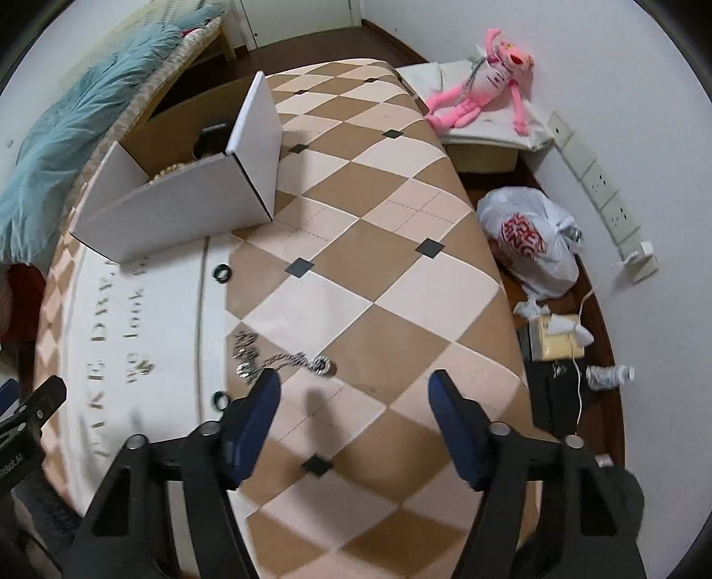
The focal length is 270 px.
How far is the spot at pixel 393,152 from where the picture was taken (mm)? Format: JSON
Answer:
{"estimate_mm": 195}
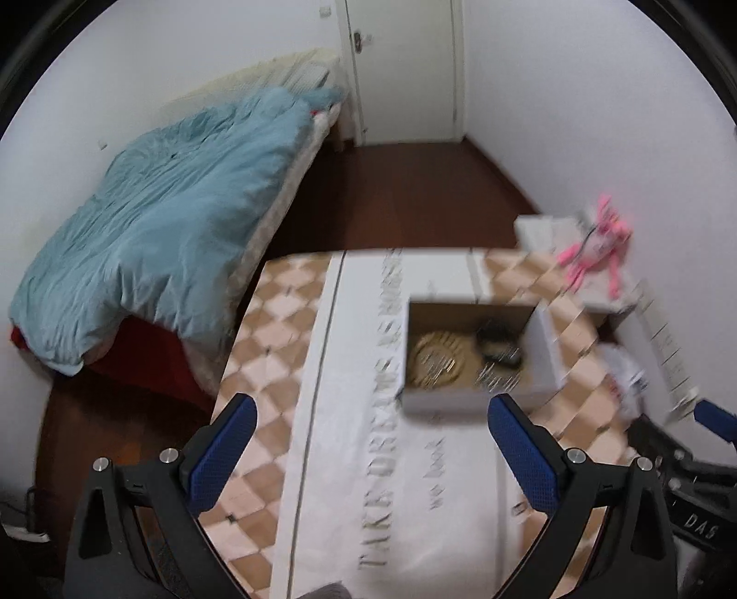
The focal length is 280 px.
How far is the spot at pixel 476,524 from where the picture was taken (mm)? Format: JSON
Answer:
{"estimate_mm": 211}
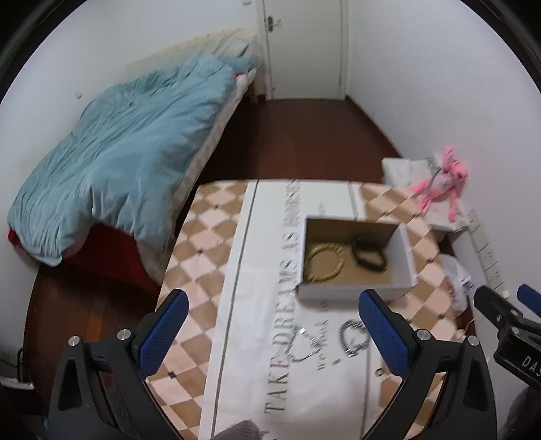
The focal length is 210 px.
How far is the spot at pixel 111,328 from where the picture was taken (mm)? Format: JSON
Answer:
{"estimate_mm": 677}
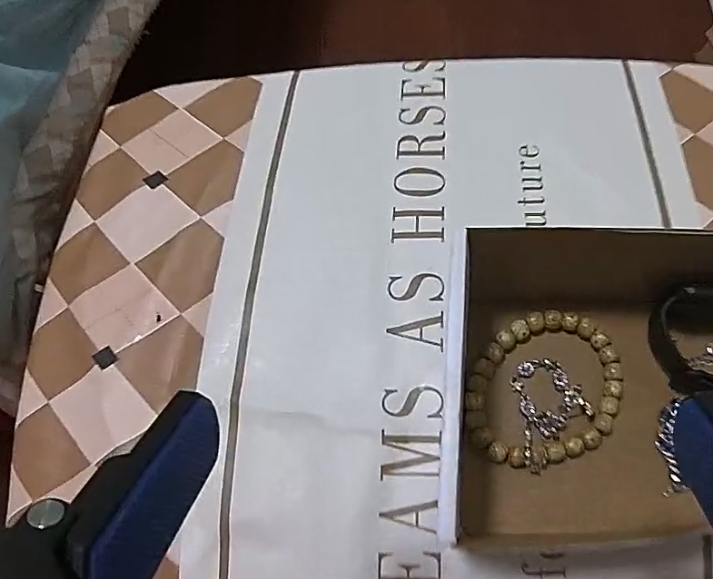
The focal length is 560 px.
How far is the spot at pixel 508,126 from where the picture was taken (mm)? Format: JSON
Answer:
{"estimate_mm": 311}
